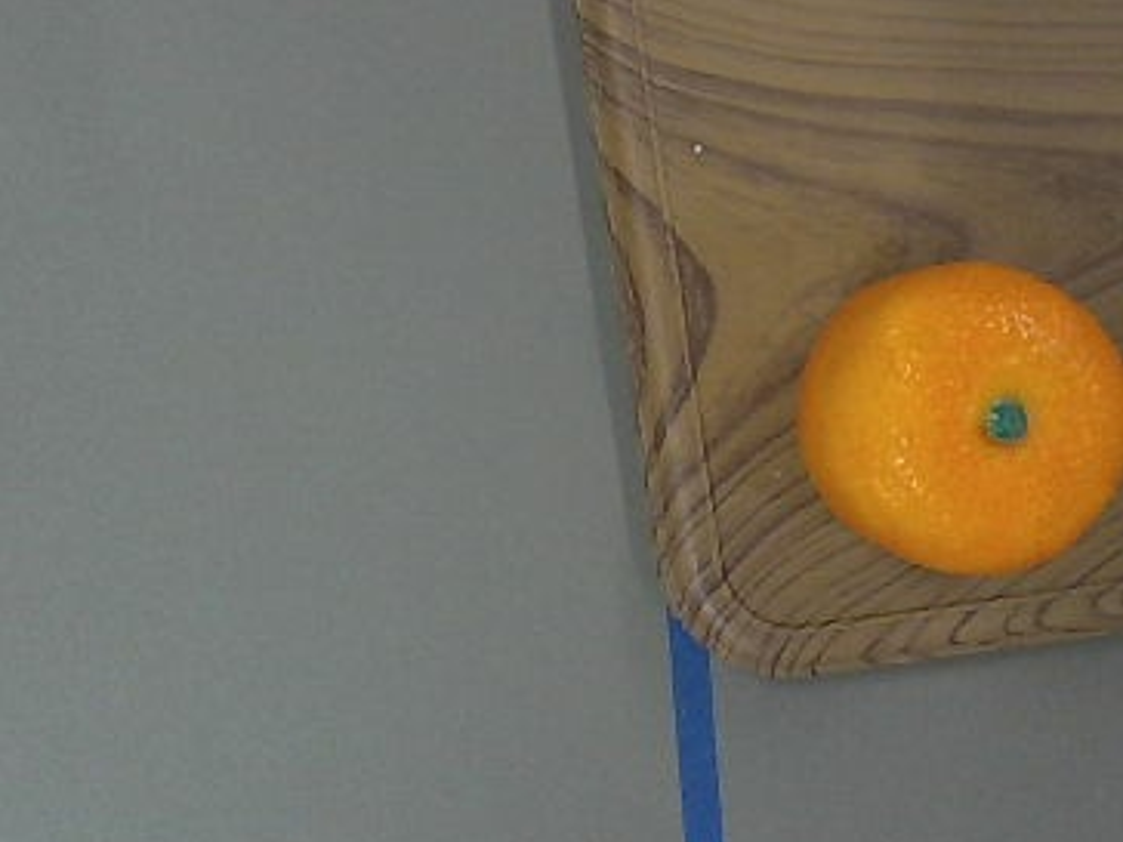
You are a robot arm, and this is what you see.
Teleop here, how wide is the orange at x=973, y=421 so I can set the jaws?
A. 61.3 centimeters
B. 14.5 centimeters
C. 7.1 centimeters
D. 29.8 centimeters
C
